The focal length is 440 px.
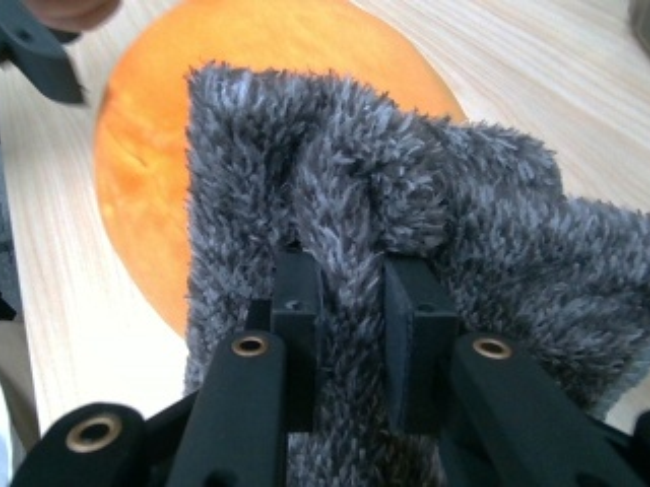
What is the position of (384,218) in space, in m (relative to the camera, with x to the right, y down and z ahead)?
(0.011, -0.005, 0.082)

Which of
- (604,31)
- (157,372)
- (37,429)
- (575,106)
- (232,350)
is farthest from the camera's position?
(37,429)

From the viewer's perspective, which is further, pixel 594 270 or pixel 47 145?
pixel 47 145

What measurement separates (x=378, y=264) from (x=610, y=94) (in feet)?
0.673

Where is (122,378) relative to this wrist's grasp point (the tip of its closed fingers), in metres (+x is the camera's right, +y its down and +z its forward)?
(-0.091, 0.053, 0.076)

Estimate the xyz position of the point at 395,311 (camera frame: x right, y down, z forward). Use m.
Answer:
(0.012, 0.012, 0.076)

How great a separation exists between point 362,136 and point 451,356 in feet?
0.133

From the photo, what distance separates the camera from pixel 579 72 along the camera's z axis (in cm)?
23.4

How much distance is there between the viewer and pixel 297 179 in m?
0.085

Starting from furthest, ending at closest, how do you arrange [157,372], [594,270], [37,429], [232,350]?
[37,429]
[157,372]
[594,270]
[232,350]

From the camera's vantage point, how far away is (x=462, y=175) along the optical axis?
0.089m

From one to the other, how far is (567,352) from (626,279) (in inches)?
0.69

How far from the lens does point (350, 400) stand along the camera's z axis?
81 millimetres

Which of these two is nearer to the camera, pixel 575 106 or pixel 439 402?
pixel 439 402

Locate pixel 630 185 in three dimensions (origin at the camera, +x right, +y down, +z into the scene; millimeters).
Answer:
(129, -24, 193)

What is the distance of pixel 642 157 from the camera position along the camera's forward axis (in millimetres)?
199

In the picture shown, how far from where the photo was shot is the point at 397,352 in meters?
0.075

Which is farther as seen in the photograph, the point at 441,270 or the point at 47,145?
the point at 47,145

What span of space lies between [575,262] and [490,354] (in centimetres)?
3.2

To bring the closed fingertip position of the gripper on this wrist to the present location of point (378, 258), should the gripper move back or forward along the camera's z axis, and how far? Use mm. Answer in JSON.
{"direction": "back", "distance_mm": 30}

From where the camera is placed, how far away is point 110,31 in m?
0.364

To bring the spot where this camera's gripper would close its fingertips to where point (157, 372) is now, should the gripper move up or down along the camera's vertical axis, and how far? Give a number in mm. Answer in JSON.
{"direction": "down", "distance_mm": 49}

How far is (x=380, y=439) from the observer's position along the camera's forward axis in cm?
8.2

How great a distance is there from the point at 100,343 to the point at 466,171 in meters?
0.183

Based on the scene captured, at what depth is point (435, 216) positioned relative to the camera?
81 millimetres

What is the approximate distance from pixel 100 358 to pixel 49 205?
0.118 metres

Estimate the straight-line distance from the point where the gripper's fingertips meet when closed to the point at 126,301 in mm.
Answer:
141
